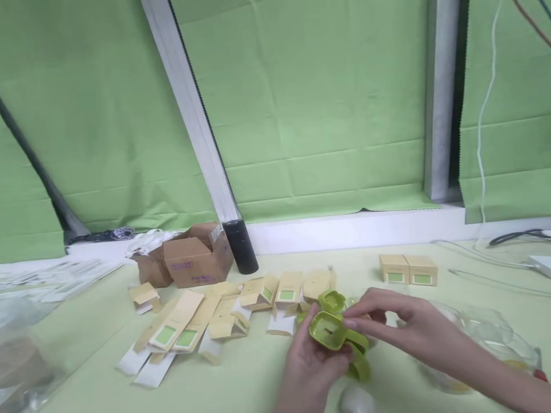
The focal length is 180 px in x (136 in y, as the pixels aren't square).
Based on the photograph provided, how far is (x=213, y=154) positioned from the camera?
0.645 m

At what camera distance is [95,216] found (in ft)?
2.780

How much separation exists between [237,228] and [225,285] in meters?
0.195

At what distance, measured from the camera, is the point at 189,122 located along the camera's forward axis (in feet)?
2.008

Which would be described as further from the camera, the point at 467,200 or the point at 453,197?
the point at 453,197

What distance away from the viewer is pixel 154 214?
0.831m

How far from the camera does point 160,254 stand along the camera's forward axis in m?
0.550

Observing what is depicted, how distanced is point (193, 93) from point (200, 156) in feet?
0.842

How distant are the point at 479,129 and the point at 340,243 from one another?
58.4 centimetres

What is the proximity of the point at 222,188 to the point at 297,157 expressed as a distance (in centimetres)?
31.3

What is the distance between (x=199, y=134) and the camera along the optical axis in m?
0.624

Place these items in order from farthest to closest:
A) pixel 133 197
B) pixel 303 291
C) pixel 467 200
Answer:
pixel 133 197 → pixel 467 200 → pixel 303 291

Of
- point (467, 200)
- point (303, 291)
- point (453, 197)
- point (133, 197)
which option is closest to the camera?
point (303, 291)

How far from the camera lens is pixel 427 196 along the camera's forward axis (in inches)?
26.47

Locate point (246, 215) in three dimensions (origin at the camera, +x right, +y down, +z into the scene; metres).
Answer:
(-0.121, 0.050, 0.769)

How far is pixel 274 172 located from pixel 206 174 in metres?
0.256

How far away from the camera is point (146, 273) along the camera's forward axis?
0.574 m

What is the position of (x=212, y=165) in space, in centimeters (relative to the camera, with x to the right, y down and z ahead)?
(-22.8, -20.0, 65.8)

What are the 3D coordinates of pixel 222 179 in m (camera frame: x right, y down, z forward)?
(-0.201, -0.137, 0.680)

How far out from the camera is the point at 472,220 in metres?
0.600

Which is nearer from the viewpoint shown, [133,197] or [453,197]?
[453,197]

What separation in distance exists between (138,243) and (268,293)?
0.484 meters
